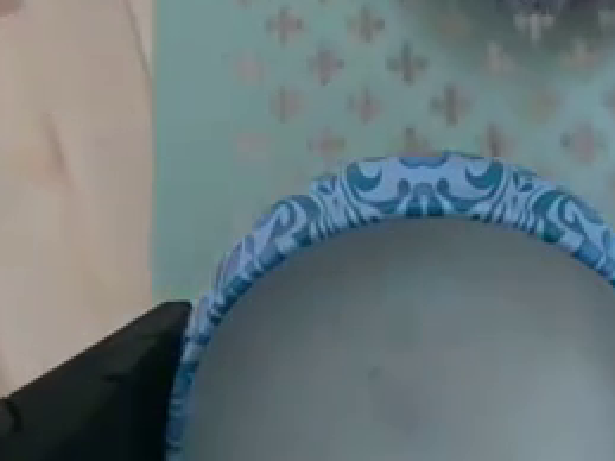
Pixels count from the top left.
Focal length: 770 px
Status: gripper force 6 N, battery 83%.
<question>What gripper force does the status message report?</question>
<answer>6 N</answer>
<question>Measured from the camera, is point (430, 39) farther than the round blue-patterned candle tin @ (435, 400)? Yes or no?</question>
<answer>Yes</answer>
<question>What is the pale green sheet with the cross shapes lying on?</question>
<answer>A light wooden surface</answer>
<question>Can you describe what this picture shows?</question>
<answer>A round object with a blue patterned rim and a plain greyish inside or top sits on a pale green sheet with small cross shapes, over a light wooden surface, with a black gripper part at the lower left.</answer>
